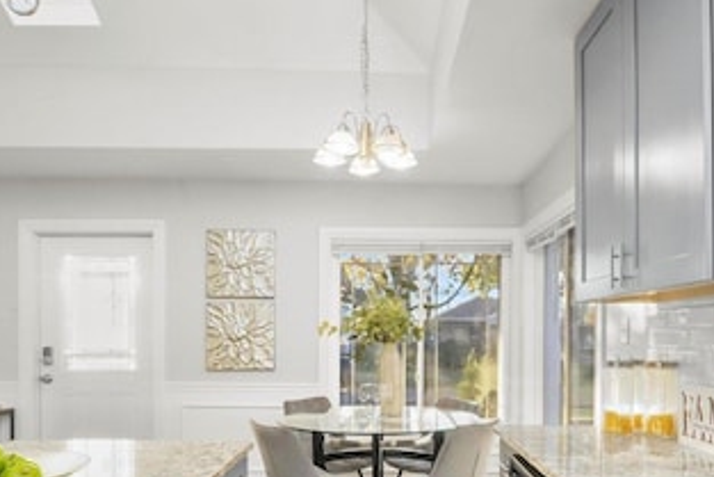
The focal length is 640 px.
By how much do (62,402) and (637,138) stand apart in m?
4.37

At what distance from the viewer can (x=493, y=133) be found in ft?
12.0

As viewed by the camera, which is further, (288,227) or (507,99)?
(288,227)

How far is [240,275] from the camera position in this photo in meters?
4.75

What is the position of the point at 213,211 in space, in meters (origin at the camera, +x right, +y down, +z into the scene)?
(-1.03, -0.17, 4.82)

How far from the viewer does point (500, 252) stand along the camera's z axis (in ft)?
15.6

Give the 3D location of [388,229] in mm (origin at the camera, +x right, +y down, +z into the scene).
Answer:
(250, -45, 4776)

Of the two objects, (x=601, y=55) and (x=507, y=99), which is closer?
(x=601, y=55)

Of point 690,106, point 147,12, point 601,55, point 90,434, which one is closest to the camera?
point 690,106

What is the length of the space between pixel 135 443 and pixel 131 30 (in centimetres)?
266

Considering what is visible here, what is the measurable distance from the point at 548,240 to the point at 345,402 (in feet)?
6.31

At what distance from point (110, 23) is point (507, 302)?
3103 mm

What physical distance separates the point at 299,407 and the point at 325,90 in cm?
198

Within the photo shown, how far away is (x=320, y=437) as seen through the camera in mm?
3631

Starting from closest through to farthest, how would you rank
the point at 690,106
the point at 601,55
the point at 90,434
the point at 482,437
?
1. the point at 690,106
2. the point at 601,55
3. the point at 482,437
4. the point at 90,434

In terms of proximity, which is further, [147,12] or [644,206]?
[147,12]

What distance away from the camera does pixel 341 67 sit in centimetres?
396

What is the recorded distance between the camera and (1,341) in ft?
15.6

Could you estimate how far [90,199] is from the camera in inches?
192

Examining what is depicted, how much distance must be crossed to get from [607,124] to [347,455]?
2449mm

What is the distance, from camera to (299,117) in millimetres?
4020

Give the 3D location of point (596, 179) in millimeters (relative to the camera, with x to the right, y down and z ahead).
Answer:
(847, -200, 2245)

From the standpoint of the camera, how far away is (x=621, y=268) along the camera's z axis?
1.95 m
